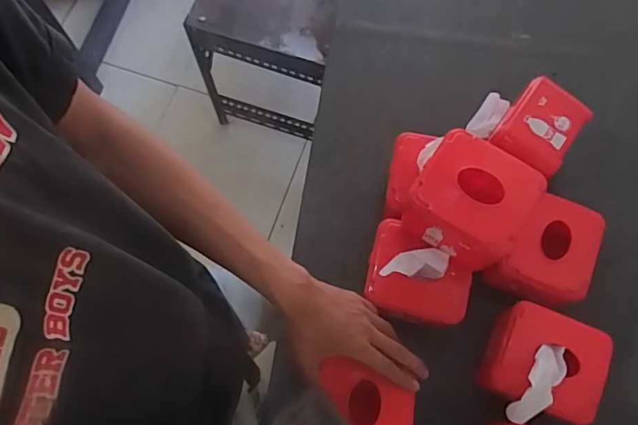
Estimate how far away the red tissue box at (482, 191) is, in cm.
55.7
